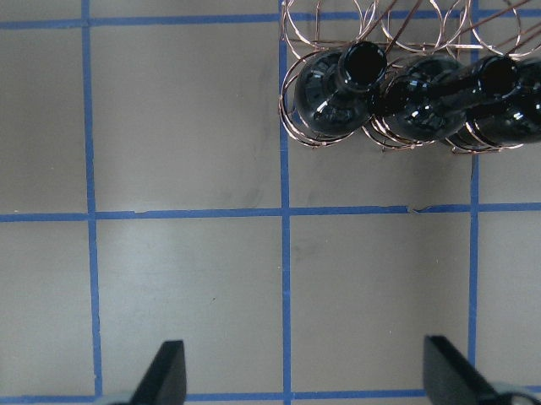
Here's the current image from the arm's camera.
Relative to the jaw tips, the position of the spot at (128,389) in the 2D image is lower.
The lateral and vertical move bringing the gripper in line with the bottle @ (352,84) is 3.6 cm right and 12.2 cm up.
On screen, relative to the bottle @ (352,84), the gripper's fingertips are lower.
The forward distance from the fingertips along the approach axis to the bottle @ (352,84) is 8.6 cm.
